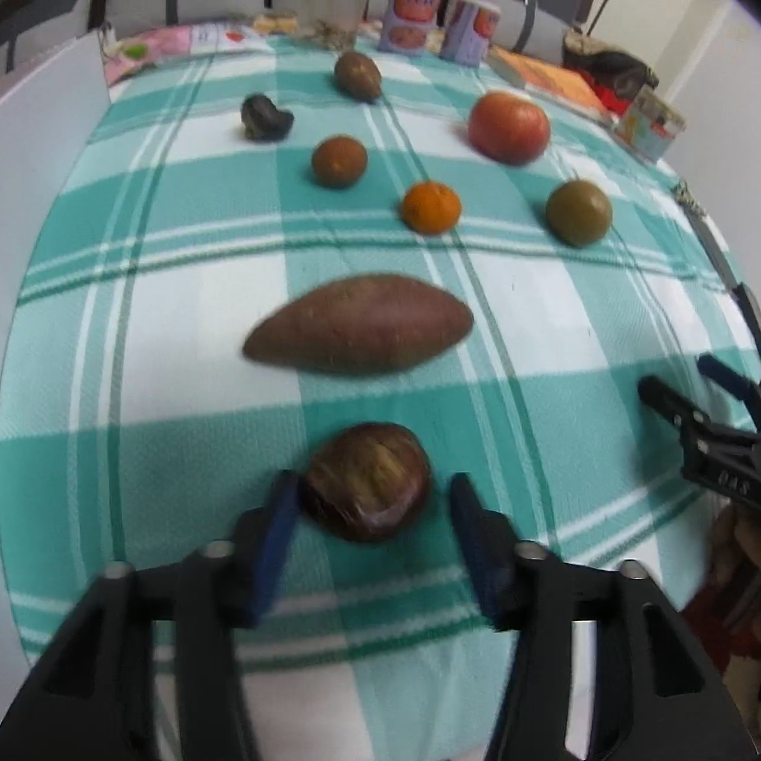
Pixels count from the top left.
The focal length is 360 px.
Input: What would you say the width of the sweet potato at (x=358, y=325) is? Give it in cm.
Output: 3.6 centimetres
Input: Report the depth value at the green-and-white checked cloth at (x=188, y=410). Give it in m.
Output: 0.128 metres
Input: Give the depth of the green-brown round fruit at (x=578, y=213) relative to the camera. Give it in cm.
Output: 18.6 centimetres
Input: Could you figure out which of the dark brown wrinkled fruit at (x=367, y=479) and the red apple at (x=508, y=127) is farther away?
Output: the red apple
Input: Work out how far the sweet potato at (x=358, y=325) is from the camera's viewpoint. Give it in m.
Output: 0.121 metres
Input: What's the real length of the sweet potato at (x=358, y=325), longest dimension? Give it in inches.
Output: 3.2 inches
